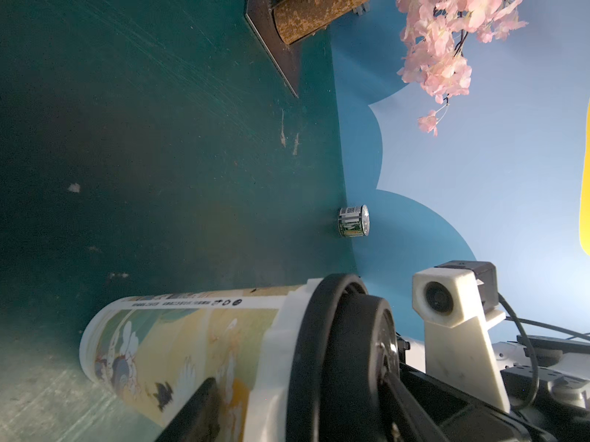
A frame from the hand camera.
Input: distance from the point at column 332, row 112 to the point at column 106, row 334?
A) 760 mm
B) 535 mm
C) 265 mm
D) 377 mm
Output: B
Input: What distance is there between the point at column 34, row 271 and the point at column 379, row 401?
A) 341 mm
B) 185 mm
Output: B
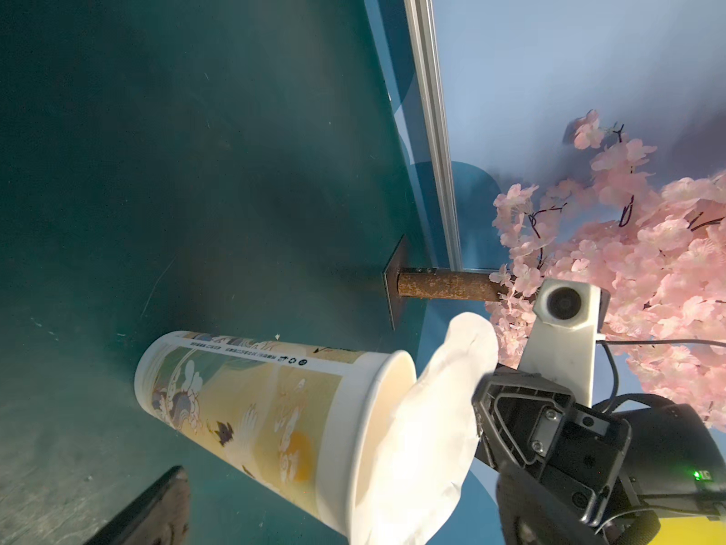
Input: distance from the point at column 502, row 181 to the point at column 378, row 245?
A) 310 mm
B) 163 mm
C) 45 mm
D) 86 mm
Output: A
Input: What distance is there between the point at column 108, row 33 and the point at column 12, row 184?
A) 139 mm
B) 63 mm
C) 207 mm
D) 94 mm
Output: D
